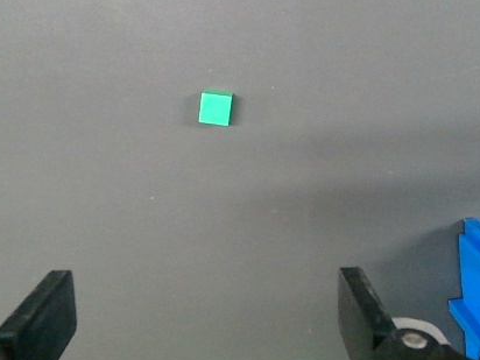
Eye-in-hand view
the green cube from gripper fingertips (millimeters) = 382
